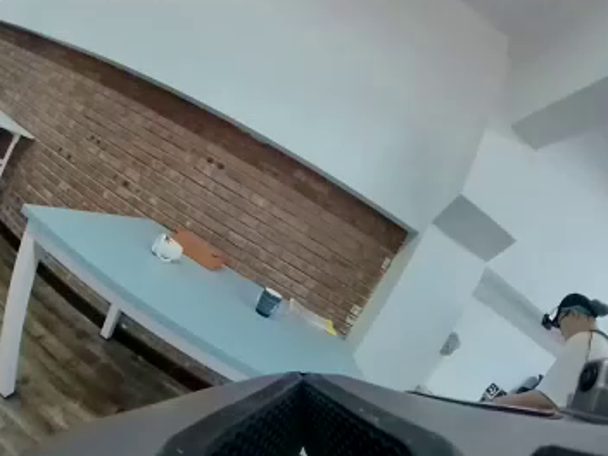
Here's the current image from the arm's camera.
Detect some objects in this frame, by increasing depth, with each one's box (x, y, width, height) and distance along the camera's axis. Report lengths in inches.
1. white cup: [150, 233, 33, 30], 33.7 in
2. dark blue cup: [256, 288, 26, 30], 36.1 in

